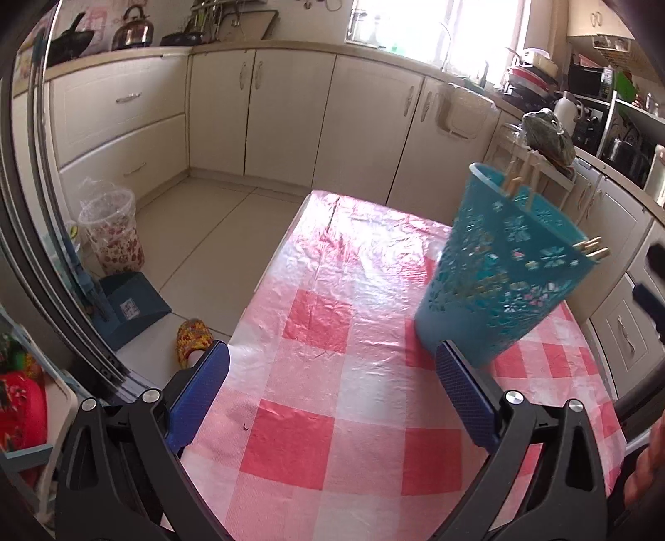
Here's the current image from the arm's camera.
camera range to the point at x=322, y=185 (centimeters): 120.0
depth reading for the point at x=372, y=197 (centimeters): 118.9
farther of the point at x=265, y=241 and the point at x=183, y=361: point at x=265, y=241
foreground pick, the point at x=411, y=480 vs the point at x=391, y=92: point at x=411, y=480
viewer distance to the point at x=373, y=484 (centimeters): 12.6
